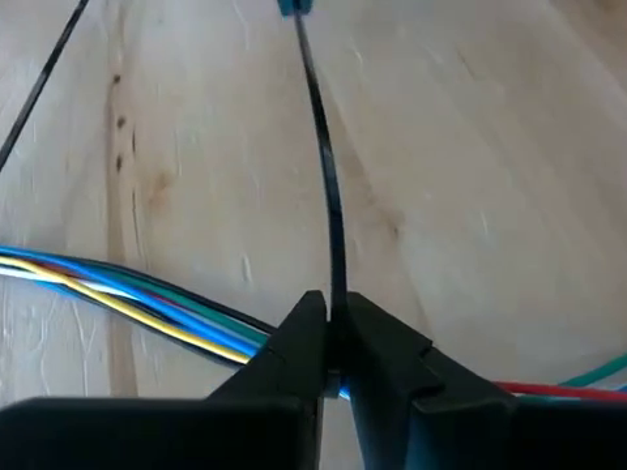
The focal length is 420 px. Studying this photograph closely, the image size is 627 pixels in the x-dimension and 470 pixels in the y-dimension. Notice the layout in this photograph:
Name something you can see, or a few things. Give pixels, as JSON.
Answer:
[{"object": "cables", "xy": [118, 282]}, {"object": "ziptie", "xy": [327, 159]}]

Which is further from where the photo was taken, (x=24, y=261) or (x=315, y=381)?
(x=24, y=261)

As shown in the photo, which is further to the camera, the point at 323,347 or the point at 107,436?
the point at 323,347

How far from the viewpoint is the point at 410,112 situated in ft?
0.47

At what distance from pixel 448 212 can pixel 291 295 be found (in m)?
0.05

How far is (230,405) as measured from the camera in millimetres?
34

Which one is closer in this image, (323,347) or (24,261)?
(323,347)

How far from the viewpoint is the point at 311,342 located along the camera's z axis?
0.07 m

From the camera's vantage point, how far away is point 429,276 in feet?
0.39

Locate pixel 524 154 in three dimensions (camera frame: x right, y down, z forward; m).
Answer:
(0.063, -0.024, 0.130)

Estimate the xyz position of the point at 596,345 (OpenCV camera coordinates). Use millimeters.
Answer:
(68, 27, 105)

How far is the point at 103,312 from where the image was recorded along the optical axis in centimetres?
13.5

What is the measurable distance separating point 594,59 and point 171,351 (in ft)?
0.55

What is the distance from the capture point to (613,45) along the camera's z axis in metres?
0.15

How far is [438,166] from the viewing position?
0.435 ft

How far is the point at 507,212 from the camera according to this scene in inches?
4.81

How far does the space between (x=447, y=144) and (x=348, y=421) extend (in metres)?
0.09

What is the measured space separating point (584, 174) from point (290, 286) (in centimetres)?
9.0
